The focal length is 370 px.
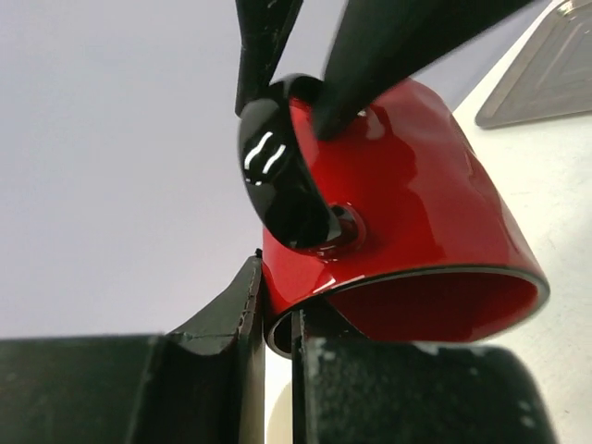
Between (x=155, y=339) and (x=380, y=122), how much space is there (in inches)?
4.11

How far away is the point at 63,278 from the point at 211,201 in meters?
0.264

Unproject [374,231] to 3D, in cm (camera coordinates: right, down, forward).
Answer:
(2.1, 0.1, 9.8)

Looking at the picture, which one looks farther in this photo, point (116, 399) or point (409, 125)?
point (409, 125)

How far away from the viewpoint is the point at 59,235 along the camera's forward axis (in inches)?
21.67

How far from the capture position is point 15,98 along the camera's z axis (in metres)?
0.478

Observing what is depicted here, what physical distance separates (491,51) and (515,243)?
26.66 inches

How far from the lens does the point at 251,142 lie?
7.1cm

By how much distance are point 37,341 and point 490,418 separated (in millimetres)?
41

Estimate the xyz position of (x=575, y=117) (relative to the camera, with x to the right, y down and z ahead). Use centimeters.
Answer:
(31.6, -12.2, 40.3)

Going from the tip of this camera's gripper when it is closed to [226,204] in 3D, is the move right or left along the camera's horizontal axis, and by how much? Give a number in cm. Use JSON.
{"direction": "left", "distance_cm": 10.7}

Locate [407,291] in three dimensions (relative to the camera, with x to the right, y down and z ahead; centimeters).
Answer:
(5.1, 3.0, 16.5)

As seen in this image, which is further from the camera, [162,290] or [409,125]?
[162,290]

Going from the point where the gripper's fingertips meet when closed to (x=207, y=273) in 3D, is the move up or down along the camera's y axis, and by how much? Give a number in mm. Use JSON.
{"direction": "down", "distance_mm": 64}

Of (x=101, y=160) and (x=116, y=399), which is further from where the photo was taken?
(x=101, y=160)

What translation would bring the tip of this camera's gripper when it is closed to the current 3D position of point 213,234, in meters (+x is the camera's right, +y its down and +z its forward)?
(-0.130, -0.003, 0.461)

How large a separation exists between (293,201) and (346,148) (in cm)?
4.8

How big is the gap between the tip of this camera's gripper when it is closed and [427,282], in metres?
0.068

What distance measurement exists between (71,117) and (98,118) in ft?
0.113

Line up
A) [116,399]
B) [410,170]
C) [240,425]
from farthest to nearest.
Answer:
1. [410,170]
2. [240,425]
3. [116,399]

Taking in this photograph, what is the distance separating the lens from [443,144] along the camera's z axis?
11.9cm

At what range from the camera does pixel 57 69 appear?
0.482 m

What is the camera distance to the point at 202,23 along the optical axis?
50.9 cm

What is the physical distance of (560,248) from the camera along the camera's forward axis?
1.054 feet

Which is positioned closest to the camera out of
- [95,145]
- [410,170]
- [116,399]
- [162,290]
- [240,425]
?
[116,399]

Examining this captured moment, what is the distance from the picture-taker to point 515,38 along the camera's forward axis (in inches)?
25.01

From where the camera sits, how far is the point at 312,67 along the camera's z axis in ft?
1.864
